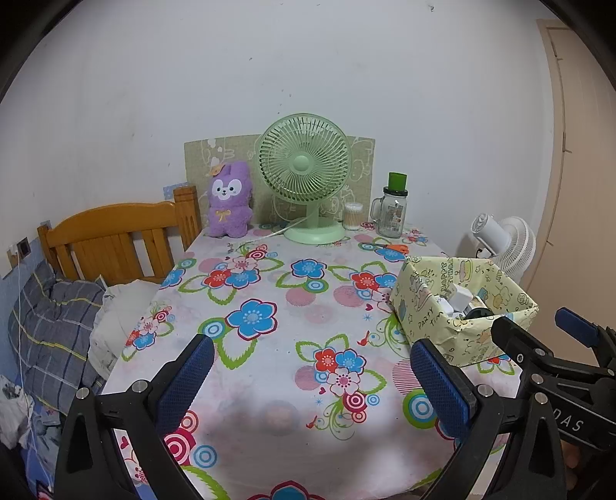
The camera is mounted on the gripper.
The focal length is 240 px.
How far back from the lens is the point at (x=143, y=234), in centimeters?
67.5 centimetres
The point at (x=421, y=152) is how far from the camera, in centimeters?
67.2 centimetres
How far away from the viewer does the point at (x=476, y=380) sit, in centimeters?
24.6 centimetres
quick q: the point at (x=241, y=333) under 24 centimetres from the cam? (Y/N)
N
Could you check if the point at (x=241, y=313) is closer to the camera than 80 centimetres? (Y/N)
Y
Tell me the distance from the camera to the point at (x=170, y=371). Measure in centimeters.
7.4 centimetres
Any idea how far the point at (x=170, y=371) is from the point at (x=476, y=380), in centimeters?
35.6 centimetres
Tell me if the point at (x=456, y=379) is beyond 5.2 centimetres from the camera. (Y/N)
Y
